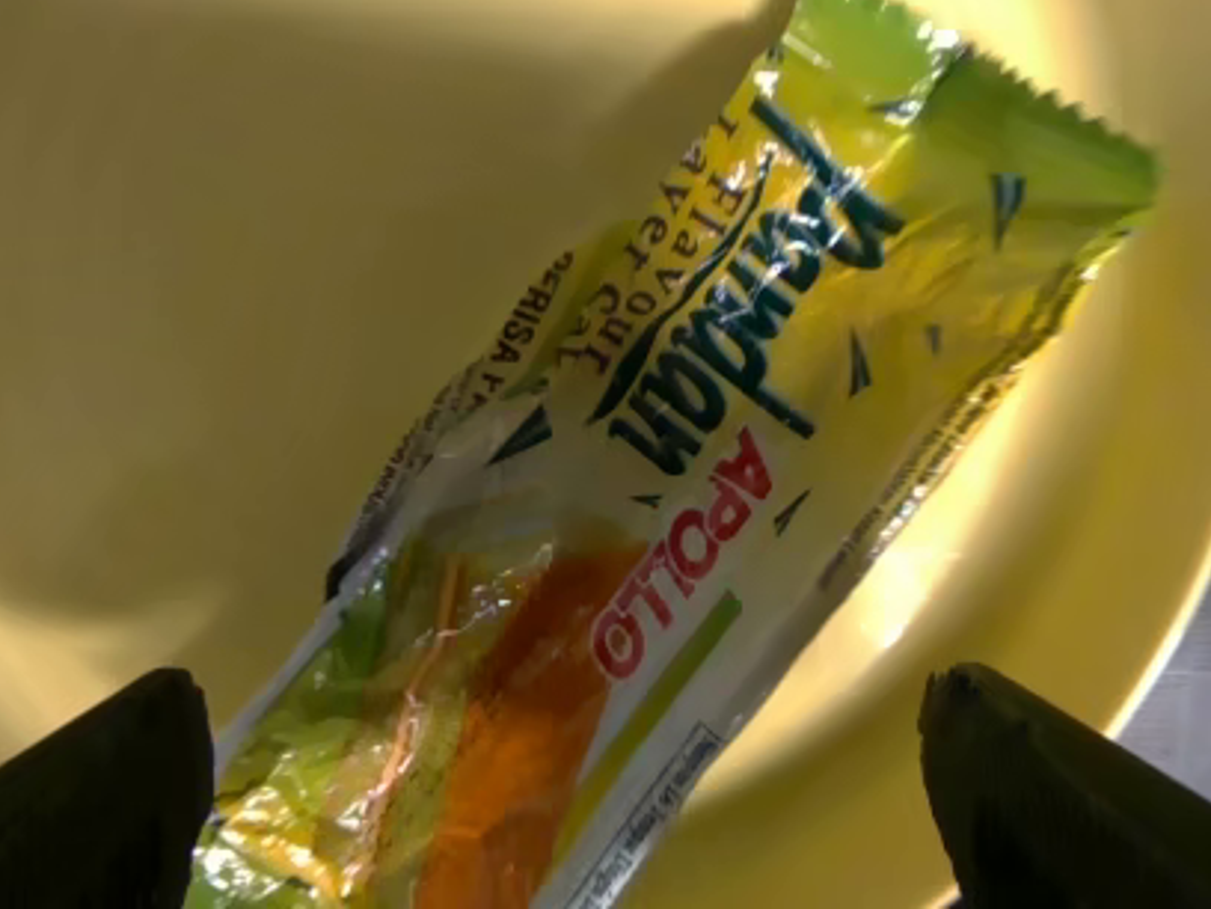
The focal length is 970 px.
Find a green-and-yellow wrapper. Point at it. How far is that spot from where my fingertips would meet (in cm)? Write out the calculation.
Where the fingertips would meet: pixel (551, 718), depth: about 9.5 cm
Green-and-yellow wrapper: pixel (660, 476), depth: about 11.1 cm
Forward = object depth - fingertip depth = 11.1 - 9.5 = 1.6 cm
Right of the fingertips: about 1.2 cm
Down from the fingertips: about -2.2 cm
Distance = sqrt(forward^2 + right^2 + down^2) = sqrt(1.6^2 + 1.2^2 + (-2.2)^2) = 3.0 cm
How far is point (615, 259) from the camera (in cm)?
11.3
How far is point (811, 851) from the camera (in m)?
0.121
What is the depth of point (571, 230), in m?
0.118
